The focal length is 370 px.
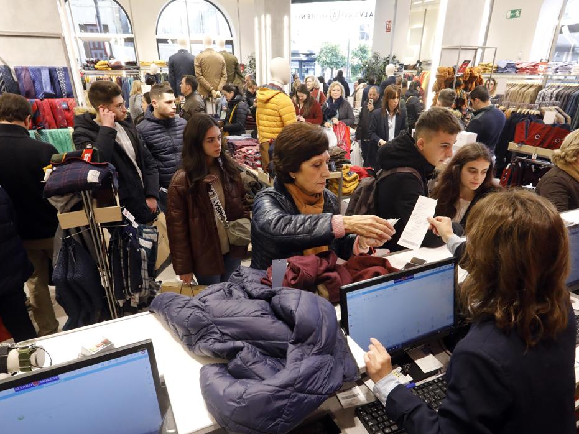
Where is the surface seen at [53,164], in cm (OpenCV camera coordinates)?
(-146, -32, 227)

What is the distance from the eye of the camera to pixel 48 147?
2.76m

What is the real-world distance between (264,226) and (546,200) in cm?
105

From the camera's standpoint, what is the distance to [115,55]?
43.0ft

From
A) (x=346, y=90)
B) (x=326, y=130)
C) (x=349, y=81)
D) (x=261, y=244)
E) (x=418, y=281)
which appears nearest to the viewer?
(x=418, y=281)

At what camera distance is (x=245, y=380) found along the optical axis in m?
1.03

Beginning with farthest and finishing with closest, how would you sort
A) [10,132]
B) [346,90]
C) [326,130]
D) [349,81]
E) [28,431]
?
[349,81]
[346,90]
[326,130]
[10,132]
[28,431]

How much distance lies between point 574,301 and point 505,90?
8.15 meters

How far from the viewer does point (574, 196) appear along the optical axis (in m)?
2.97

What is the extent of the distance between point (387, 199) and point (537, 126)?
160 inches

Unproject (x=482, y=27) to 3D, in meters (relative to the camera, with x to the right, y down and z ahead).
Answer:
(4.35, -4.28, 8.45)

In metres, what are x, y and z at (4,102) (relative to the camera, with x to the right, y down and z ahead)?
(-2.05, -0.82, 2.62)

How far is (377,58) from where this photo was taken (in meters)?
13.2

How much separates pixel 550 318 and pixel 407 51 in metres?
12.3

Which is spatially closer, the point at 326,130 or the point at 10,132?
the point at 10,132

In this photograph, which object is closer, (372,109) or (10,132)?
(10,132)

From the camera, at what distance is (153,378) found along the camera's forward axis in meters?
1.06

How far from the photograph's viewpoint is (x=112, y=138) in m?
2.89

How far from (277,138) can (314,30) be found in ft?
54.6

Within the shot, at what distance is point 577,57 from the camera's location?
10005 mm

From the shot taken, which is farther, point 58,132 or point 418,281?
point 58,132

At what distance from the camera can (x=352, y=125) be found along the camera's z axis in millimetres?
8063

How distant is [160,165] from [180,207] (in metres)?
1.23
